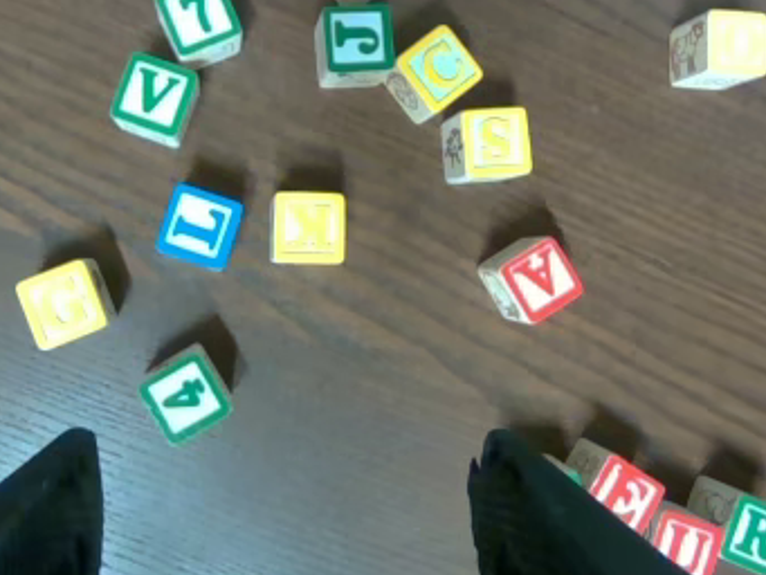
**If things can only be pushed rightward in the camera's view, which of the pale-yellow-topped wooden cube at <717, 41> or the pale yellow cube at <439, 70> should be pushed to widen the gap between them?
A. the pale yellow cube
B. the pale-yellow-topped wooden cube**
B.

**To keep the pale-yellow-topped wooden cube at <717, 41> from colliding with the pale yellow cube at <439, 70>, which sideways direction in the image should it not be moved, left or right?
A. right
B. left**
B.

